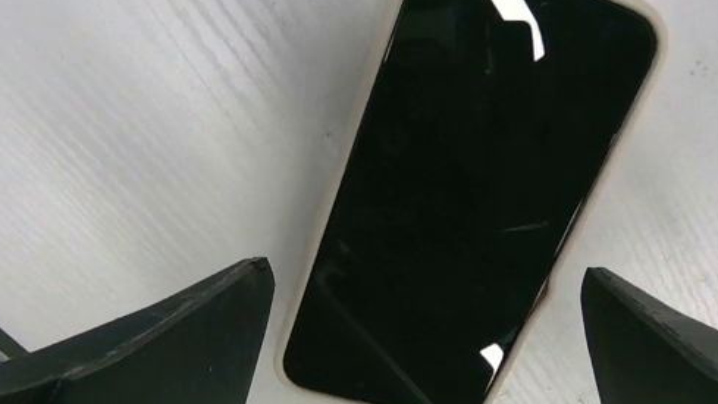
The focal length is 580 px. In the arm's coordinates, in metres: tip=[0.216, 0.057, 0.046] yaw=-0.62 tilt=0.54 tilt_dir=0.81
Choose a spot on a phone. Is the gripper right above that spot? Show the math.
Phone: at (513, 65)
Going straight down, the gripper lands at: (420, 237)
Error right in the image ~ 0.025 m
Error up in the image ~ 0.051 m
Image right, in the arm's axes = (cos(yaw), sin(yaw)) = (cos(-0.62), sin(-0.62)) = (0.814, -0.581)
Image up, in the arm's axes = (-sin(yaw), cos(yaw)) = (0.581, 0.814)
Move = error right * image right + error up * image up = 0.025 * (0.814, -0.581) + 0.051 * (0.581, 0.814) = (0.050, 0.027) m
Target = tip + move = (0.216, 0.057) + (0.050, 0.027) = (0.266, 0.084) m
Distance to move = sqrt(0.050**2 + 0.027**2) = 0.057 m
Lined up (within 0.02 m)? 0.057 >= 0.02, so no
